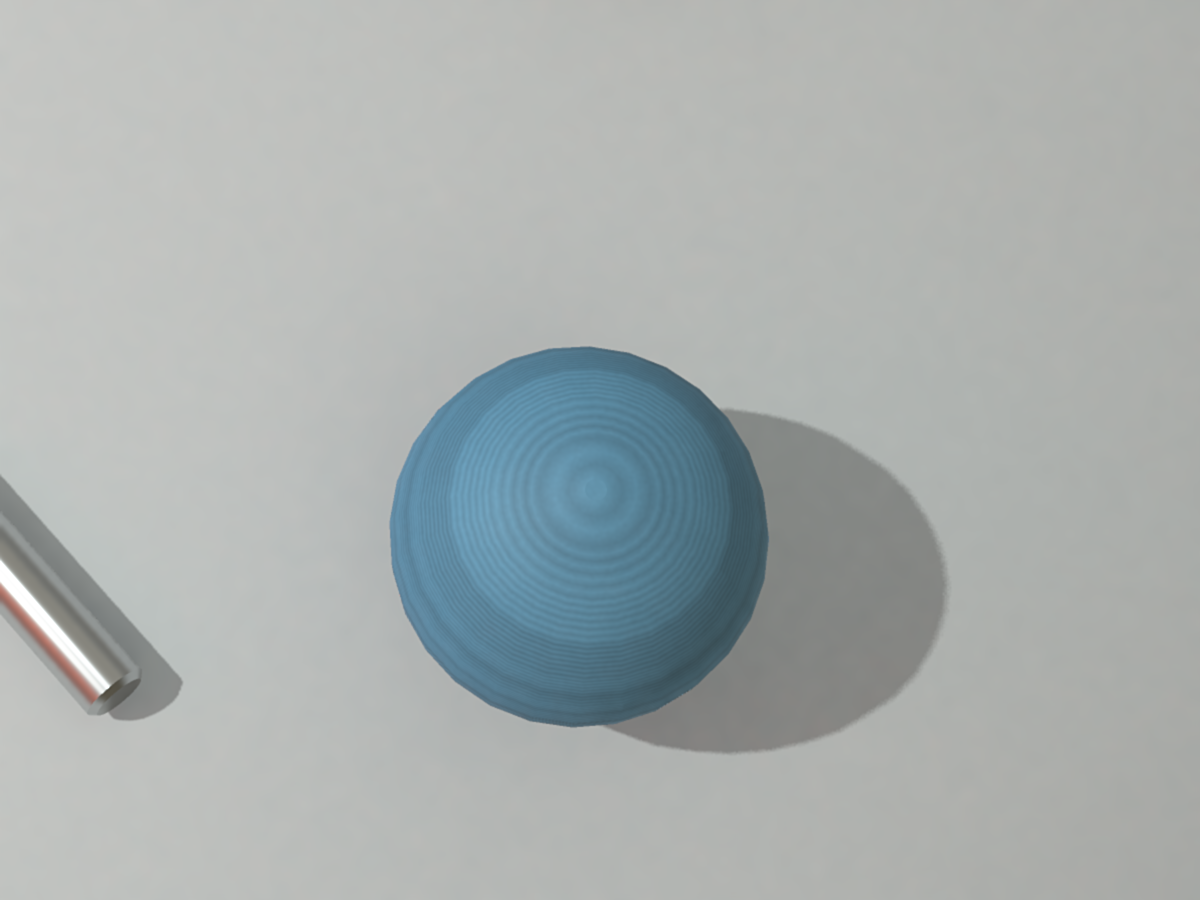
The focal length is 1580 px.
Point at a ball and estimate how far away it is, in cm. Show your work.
Location: (579, 536)
Endpoints: (444, 670), (712, 402)
Span in pixels = √((712 − 444)² + (670 − 402)²) = 379 px
True span ≈ 5.4 cm
Depth = focal length × true span ÷ span in pixels = 1580 × 5.4 ÷ 379 = 22.5 cm
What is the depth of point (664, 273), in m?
0.28
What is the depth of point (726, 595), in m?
0.22
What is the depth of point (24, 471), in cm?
26.2
